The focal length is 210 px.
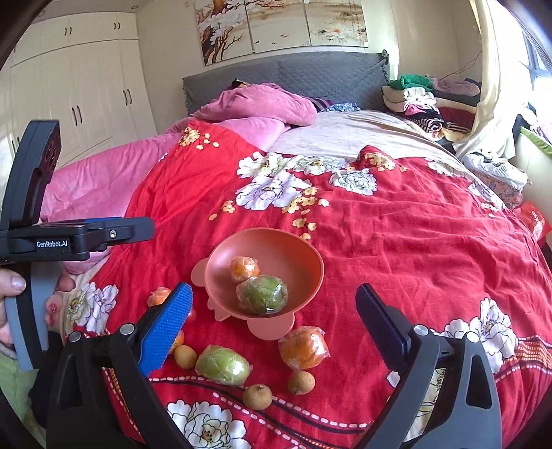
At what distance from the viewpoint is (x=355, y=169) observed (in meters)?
0.492

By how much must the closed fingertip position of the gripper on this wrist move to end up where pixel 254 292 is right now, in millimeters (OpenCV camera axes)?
(-21, 31, 81)

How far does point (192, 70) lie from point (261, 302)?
2673 mm

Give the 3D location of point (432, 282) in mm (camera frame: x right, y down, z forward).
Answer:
(201, 69, 204)

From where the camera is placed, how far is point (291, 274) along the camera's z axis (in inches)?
10.25

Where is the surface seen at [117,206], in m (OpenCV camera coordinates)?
(-0.333, -0.046, 0.364)

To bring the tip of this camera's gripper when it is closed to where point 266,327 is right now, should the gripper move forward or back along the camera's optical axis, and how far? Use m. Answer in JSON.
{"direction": "forward", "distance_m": 0.064}

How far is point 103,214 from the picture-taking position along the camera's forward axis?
13.63 inches

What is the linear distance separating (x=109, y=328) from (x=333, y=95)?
6.974ft

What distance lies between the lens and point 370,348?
161 mm

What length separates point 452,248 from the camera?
8.66 inches

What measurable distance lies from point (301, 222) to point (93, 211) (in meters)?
0.444

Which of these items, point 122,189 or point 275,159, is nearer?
point 122,189

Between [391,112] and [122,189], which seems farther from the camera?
[391,112]

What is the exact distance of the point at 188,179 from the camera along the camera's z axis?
17.94 inches

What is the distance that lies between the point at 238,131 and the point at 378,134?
63.0 cm

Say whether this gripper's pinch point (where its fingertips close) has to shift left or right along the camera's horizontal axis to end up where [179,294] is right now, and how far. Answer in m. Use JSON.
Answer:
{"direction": "left", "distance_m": 0.050}

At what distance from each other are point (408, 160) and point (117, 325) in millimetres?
750

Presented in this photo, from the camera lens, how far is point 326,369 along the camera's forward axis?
6.31 inches

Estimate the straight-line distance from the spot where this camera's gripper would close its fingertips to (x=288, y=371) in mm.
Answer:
108

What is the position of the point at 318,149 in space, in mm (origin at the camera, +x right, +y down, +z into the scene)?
(159, -271, 688)

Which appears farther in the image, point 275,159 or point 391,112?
point 391,112

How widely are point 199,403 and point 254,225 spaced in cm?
27.5

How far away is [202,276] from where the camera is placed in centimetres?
26.3

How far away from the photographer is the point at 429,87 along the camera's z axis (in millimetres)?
1071

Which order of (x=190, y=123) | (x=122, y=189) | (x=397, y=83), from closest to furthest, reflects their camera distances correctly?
(x=122, y=189)
(x=190, y=123)
(x=397, y=83)

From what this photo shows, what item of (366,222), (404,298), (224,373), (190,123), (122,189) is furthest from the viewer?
(190,123)
